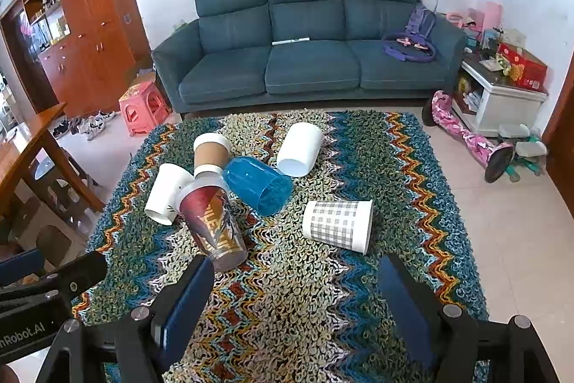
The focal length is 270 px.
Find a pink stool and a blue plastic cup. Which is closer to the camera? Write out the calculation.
Pink stool: pixel (143, 107), depth ≈ 166.0 cm
Blue plastic cup: pixel (253, 181), depth ≈ 37.6 cm
Depths: 37.6 < 166.0
Closer: blue plastic cup
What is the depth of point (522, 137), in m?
1.215
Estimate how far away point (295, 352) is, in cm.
26.4
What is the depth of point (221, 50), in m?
1.804
